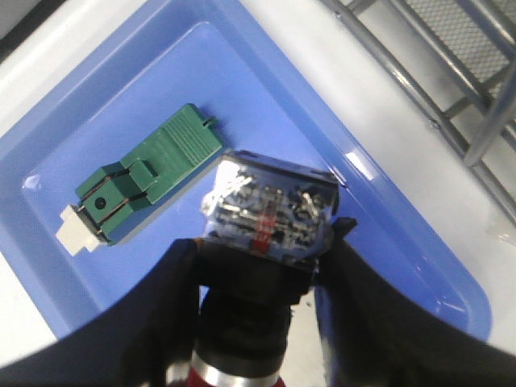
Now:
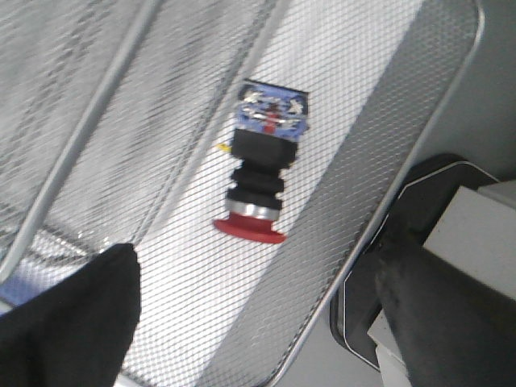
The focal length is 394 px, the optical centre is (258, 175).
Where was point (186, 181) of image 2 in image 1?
out of view
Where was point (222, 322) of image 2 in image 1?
out of view
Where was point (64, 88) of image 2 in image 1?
out of view
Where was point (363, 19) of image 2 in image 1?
out of view
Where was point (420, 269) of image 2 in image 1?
on the gripper
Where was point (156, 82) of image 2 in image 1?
out of view
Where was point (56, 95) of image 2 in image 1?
out of view
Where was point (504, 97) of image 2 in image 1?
out of view
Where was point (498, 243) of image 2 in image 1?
out of view
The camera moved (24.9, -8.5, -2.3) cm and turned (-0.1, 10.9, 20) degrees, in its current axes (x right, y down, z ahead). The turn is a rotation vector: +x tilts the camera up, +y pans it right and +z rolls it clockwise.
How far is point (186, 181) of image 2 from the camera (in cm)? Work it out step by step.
Match in image 1: out of view, so can't triangulate
Estimated depth ≈ 32.6 cm
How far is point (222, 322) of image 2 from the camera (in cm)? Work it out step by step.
Match in image 1: out of view, so can't triangulate
Estimated depth ≈ 32.3 cm
